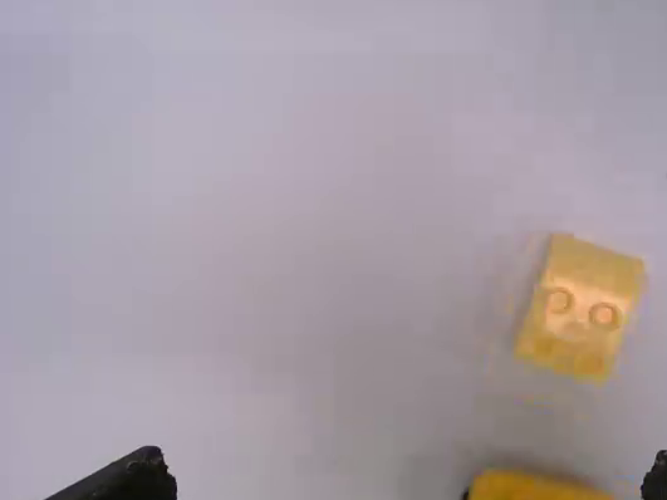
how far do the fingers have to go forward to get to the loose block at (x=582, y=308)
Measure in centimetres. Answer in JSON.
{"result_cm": 6.4}

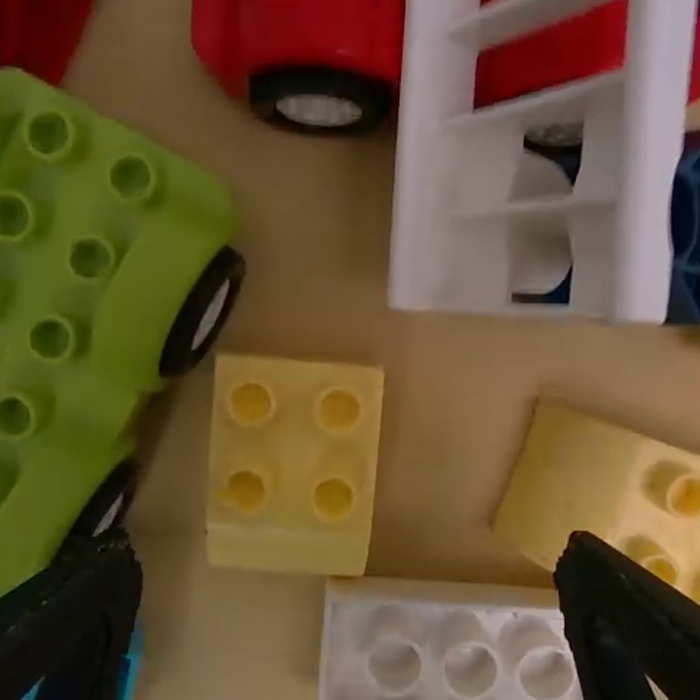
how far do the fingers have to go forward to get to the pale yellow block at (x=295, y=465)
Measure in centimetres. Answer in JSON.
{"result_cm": 1.8}

